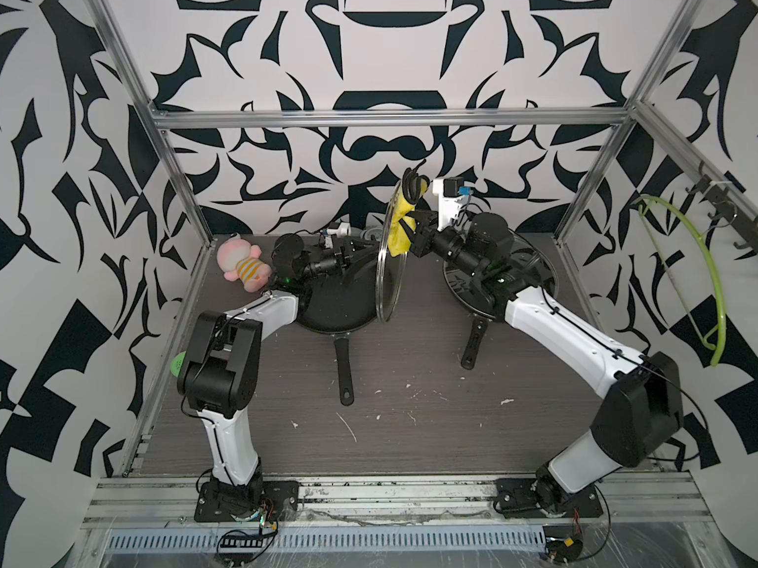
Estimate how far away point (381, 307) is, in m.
0.70
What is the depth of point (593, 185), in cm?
109.7
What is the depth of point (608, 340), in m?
0.49
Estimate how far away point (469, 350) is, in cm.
86.7
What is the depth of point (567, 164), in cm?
107.3
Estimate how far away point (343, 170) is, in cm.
109.6
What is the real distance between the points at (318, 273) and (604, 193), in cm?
85.5
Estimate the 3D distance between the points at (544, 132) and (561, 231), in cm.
37.8
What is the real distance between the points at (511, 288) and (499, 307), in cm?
3.5
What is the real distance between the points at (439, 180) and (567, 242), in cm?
83.9
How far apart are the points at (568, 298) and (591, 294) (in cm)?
8.5
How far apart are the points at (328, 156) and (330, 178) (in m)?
0.07
